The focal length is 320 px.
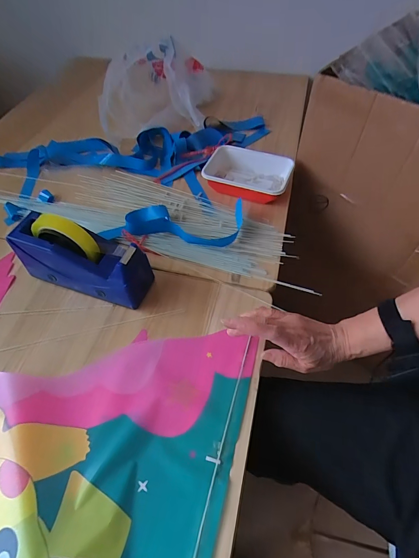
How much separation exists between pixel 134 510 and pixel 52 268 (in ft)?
1.132

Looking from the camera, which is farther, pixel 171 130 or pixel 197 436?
pixel 171 130

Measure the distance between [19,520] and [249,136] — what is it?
81.6cm

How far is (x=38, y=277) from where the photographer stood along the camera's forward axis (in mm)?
534

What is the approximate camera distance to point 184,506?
0.359 m

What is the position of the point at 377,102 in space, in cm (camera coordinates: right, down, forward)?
(27.5, -28.9, 52.2)

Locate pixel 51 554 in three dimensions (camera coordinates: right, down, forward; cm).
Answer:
(-15.9, 27.7, 32.0)

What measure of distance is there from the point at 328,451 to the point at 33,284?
0.522 metres

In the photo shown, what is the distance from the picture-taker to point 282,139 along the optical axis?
2.706 ft

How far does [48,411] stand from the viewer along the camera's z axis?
1.338 feet

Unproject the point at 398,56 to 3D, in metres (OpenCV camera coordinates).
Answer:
(0.330, -0.387, 0.556)

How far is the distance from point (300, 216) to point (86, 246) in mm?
456

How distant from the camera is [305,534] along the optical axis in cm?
73.9

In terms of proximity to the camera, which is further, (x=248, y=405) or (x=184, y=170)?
(x=184, y=170)

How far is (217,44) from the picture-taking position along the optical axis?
0.641 metres

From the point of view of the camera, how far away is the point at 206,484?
0.368 m

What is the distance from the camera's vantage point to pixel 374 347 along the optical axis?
15.35 inches

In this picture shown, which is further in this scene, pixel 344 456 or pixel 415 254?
pixel 415 254

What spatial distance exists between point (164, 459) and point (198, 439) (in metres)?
0.046

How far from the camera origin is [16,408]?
1.336 feet

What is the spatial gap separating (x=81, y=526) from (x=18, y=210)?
550 millimetres

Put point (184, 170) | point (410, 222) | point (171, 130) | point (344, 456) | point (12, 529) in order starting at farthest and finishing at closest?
1. point (171, 130)
2. point (184, 170)
3. point (410, 222)
4. point (344, 456)
5. point (12, 529)

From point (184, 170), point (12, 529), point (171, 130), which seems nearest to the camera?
point (12, 529)
